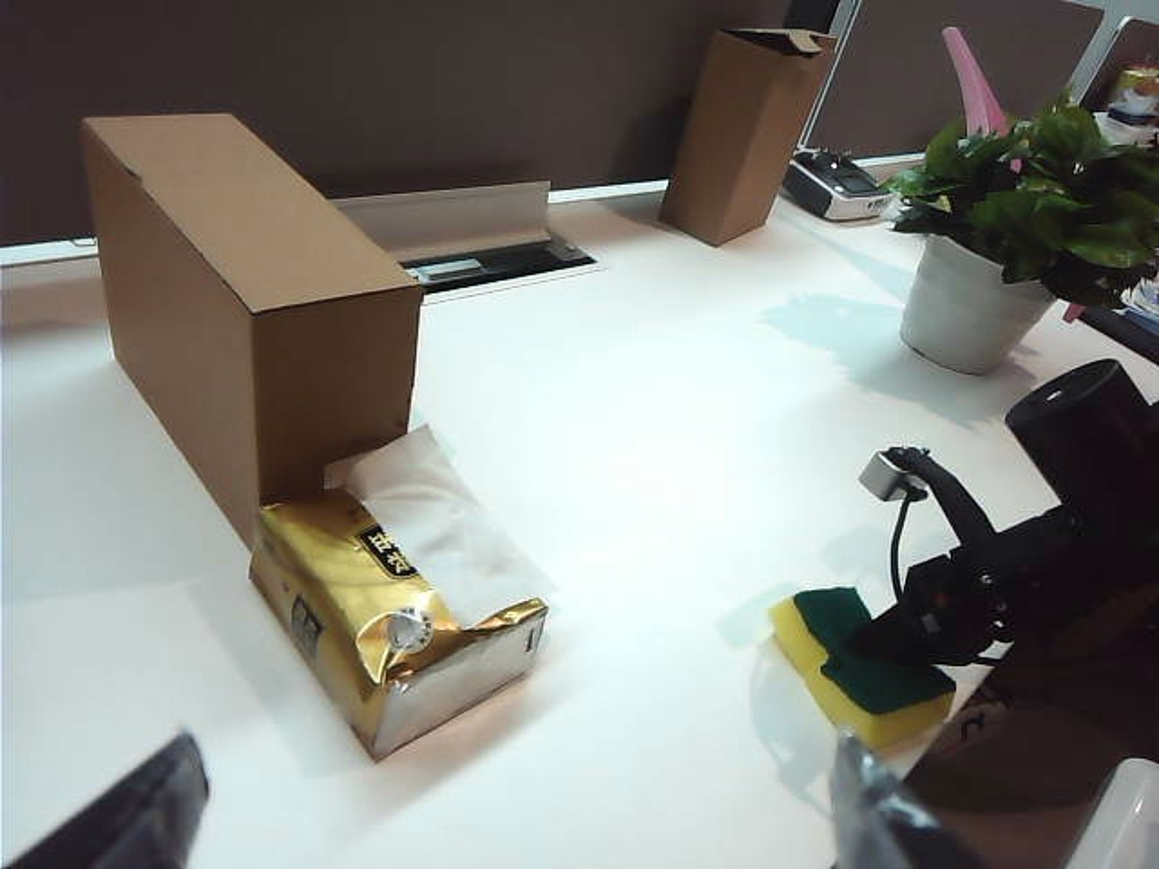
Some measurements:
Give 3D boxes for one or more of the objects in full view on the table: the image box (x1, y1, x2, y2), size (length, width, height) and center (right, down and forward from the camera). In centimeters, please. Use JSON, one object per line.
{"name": "gold tissue pack", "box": [250, 491, 547, 759], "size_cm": [13.5, 9.8, 6.5], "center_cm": [-10.1, 9.0, 44.2]}

